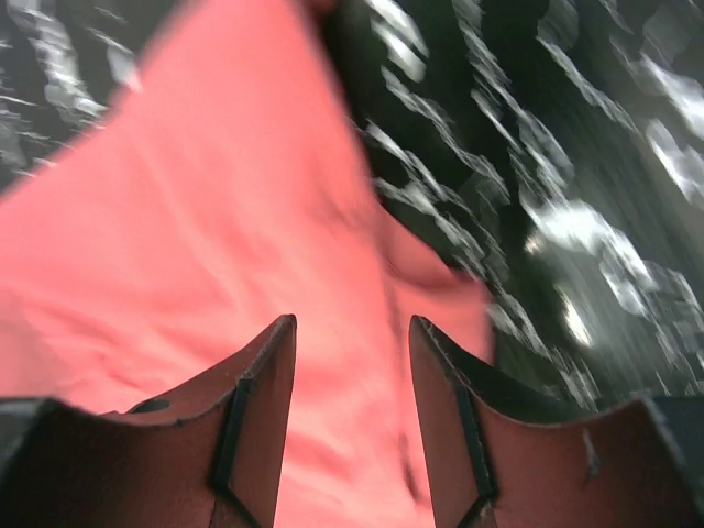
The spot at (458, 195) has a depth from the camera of 0.209 m.
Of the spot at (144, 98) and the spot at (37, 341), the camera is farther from the spot at (37, 341).
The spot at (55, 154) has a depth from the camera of 0.285 m.
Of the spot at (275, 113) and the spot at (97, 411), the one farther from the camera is the spot at (97, 411).
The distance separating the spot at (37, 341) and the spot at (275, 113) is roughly 0.277 m.
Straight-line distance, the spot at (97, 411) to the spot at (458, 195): 0.323 m.
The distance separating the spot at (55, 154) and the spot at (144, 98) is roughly 0.091 m.
